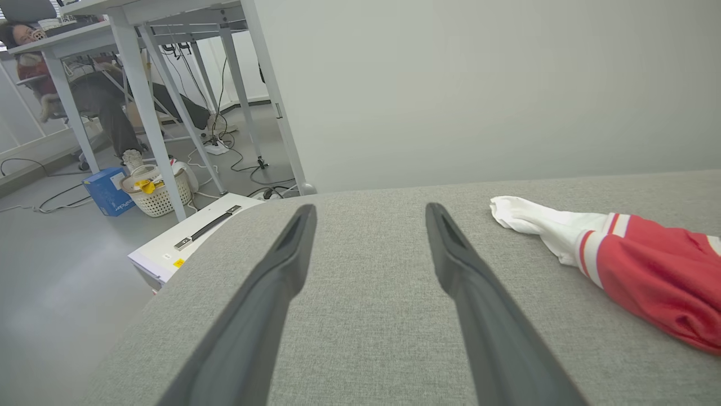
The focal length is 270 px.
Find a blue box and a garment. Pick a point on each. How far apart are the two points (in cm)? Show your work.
Blue box: at (114, 201), depth ≈ 114.7 cm
Garment: at (651, 264), depth ≈ 18.1 cm
Difference across the image ≈ 126.2 cm
Depth difference = 114.7 − 18.1 = 96.6 cm
Distance = √(difference across the image² + depth difference²) = √(126.2² + 96.6²) = 158.9 cm
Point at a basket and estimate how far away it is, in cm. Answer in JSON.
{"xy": [154, 203], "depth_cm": 105.9}
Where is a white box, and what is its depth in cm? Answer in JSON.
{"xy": [156, 258], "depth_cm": 62.4}
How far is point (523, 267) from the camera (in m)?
0.232
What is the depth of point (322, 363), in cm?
19.3
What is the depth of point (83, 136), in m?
1.134
